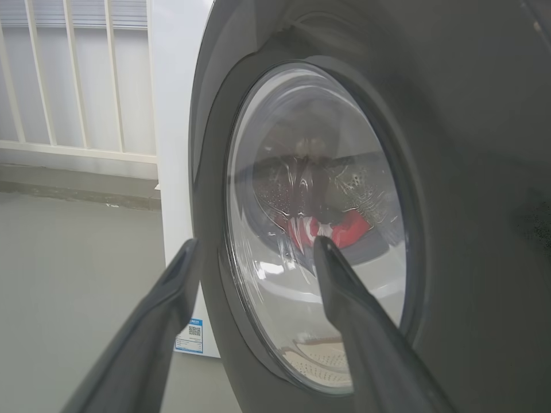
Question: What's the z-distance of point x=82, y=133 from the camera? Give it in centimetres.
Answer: It's 114.1 cm away.

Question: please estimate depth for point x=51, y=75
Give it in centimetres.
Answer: Roughly 107.5 cm.

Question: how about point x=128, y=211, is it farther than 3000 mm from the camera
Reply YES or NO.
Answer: NO

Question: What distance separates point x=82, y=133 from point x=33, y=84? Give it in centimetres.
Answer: About 27.4 cm.

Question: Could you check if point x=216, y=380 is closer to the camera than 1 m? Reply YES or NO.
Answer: YES

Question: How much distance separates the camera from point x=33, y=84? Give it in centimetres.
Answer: Approximately 108.2 cm.

